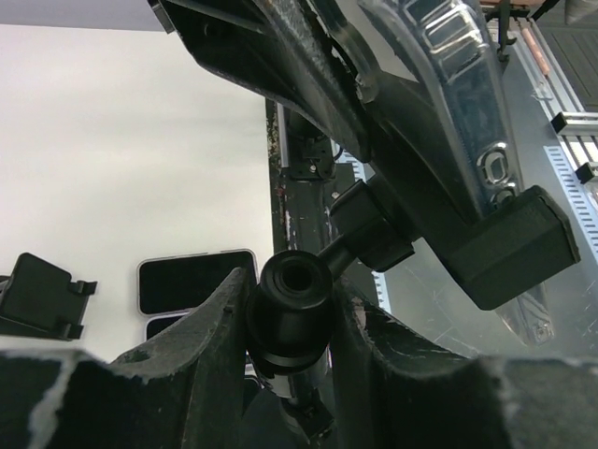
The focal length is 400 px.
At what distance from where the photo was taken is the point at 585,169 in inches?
26.84

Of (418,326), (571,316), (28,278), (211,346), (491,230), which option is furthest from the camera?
(571,316)

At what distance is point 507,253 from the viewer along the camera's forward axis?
0.325ft

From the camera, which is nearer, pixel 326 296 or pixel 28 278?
pixel 326 296

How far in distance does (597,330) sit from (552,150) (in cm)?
32.4

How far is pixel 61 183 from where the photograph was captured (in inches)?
22.09

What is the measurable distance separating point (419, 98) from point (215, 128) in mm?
589

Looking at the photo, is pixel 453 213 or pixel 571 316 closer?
pixel 453 213

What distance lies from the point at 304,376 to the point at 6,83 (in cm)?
74.9

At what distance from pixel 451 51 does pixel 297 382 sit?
9.8cm

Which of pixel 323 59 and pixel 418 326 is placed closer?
pixel 323 59

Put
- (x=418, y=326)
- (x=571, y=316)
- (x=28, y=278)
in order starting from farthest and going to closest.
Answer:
(x=571, y=316), (x=418, y=326), (x=28, y=278)

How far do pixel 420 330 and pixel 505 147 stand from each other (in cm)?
46.6

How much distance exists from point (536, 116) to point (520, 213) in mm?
791

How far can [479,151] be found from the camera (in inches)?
3.69

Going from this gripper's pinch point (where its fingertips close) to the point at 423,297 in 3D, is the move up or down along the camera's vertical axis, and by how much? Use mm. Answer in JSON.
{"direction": "down", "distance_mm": 80}

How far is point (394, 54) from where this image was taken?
8.9cm

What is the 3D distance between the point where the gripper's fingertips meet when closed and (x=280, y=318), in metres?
0.045

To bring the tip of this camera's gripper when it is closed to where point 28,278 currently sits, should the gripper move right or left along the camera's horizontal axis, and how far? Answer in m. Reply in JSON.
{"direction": "left", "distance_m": 0.275}

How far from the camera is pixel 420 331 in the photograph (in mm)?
520

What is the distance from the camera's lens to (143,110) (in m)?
0.643

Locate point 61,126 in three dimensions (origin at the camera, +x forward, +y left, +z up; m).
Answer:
(0.608, 0.363, 0.149)

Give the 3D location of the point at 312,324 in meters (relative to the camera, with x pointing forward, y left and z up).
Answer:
(0.107, -0.004, -0.026)

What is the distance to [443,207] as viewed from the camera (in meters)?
0.104

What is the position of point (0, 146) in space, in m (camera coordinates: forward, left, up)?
(0.579, 0.436, 0.114)

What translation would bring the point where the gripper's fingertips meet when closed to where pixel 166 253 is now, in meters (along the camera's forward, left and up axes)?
(0.380, 0.171, -0.020)

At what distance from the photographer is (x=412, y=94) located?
0.300 ft
